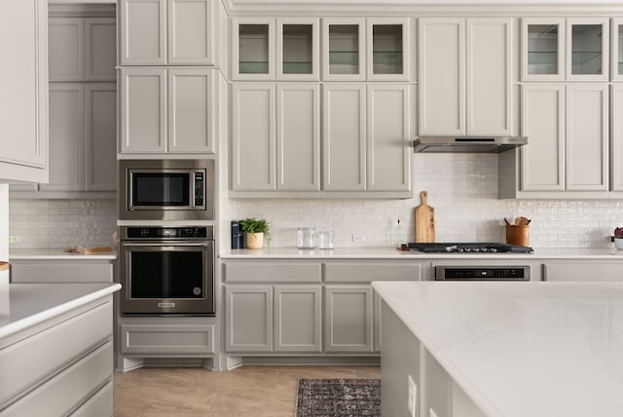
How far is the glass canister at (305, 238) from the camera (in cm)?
432.4
